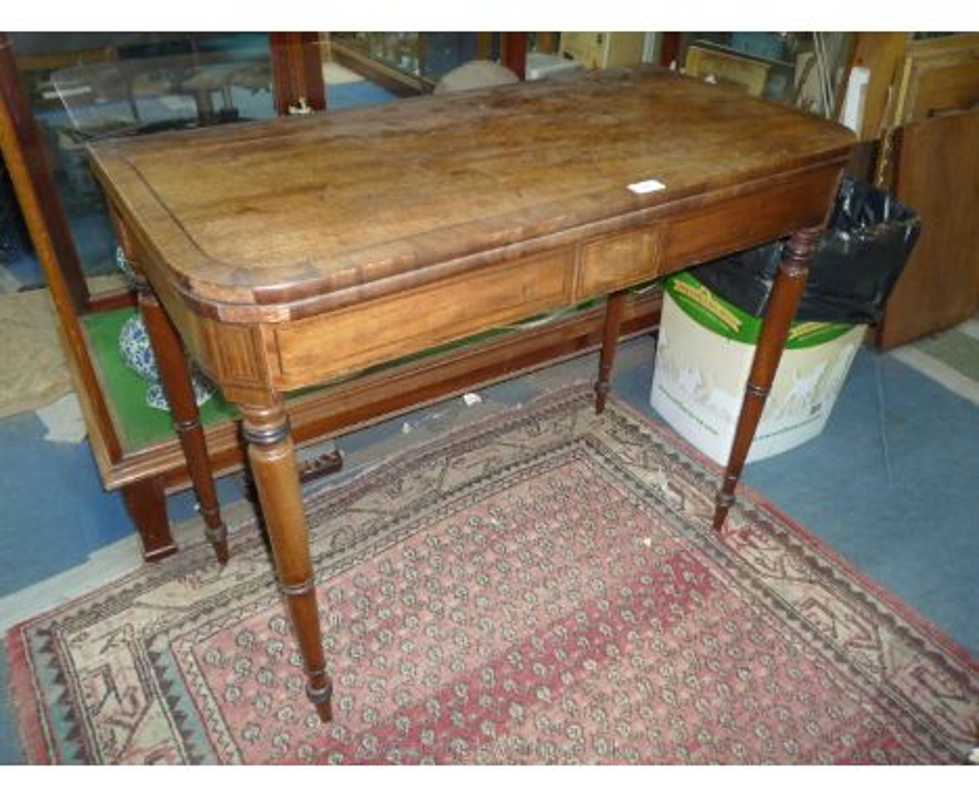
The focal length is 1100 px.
Let me know the depth of the blue and white ceramic item near (x=149, y=364). Answer in metres.
The blue and white ceramic item near (x=149, y=364) sits about 1.90m away.
i need the depth for the cardboard box near (x=726, y=364)
Answer in metres.
2.05m from the camera.
So how far away from us is the black bin bag near (x=835, y=262) in this picture, in metres?
Maybe 1.92m.
Give the range difference of point (x=764, y=597) relative to the wooden card table near (x=450, y=239). Answer in metres.
0.55m farther.
What distance is point (x=193, y=224) from the camera at, in metres?
That's 1.31m.
What's the depth to point (x=408, y=289), in metres?
Depth: 1.30m.
Can you tell how far point (x=352, y=245) is from the camera, in metres?
Close to 1.28m.
